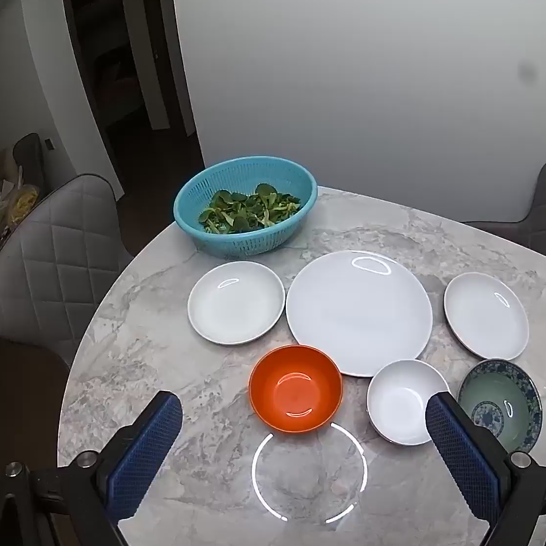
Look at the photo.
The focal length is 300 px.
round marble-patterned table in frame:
Yes
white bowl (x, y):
(x=404, y=402)
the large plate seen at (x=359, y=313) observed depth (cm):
46.4
